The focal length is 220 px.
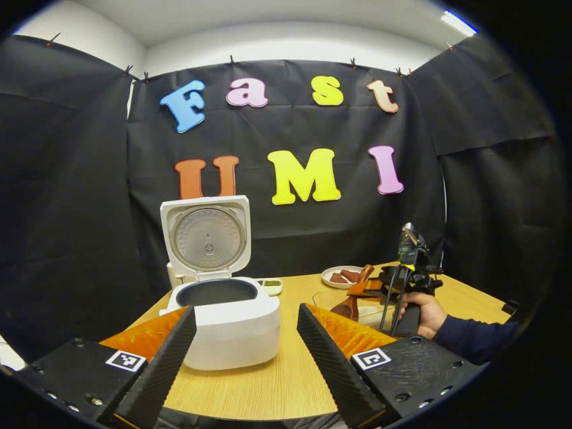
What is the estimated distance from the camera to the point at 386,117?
1032 millimetres

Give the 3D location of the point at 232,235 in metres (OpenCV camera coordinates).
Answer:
(-0.133, 0.059, 0.519)

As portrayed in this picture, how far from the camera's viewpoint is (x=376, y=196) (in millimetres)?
1033

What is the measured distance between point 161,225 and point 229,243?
22.54 inches

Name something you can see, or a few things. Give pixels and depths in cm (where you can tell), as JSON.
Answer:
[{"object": "white rice cooker", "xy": [233, 326], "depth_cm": 29.0}, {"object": "wooden table", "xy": [267, 386]}, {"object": "small dish", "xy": [270, 285], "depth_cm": 77.4}]

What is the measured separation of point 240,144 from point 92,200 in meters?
0.739

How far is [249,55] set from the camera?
0.914m

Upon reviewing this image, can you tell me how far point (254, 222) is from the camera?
38.57 inches

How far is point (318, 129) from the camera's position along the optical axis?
1011 mm

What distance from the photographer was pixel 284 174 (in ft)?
3.284

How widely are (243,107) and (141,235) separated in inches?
34.81

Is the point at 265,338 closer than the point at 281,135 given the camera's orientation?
Yes

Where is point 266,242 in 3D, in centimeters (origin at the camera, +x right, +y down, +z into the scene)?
(-9.1, 14.8, 98.3)

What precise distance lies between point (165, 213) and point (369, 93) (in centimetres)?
128.2

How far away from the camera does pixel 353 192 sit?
40.40 inches

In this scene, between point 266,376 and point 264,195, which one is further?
point 264,195

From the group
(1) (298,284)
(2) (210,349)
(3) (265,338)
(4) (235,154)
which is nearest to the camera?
(2) (210,349)

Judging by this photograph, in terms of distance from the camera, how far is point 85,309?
0.470m
